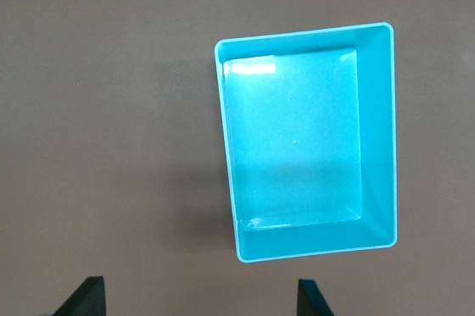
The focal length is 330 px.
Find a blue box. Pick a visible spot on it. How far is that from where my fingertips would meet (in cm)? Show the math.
Where the fingertips would meet: at (204, 287), depth ~ 16.4 cm
Blue box: at (307, 97), depth ~ 54.6 cm
Forward = object depth - fingertip depth = 54.6 - 16.4 = 38.2 cm
Right of the fingertips ~ 14.6 cm
Down from the fingertips ~ -17.8 cm
Total distance = sqrt(forward**2 + right**2 + down**2) = sqrt(38.2**2 + 14.6**2 + (-17.8)**2) = 44.6 cm
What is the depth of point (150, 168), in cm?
56.3
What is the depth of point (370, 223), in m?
0.549
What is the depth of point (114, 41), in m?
0.528
